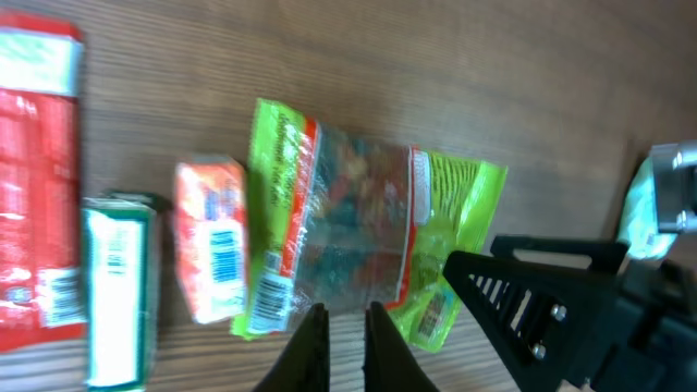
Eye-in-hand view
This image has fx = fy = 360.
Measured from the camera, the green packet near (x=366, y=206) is 21.7 centimetres away.
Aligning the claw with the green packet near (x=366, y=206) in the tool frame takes 1.1 centimetres to the right and 2.8 centimetres down.
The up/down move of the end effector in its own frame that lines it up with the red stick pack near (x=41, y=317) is 5.6 centimetres down.
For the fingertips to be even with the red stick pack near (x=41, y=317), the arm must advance 5.7 centimetres.
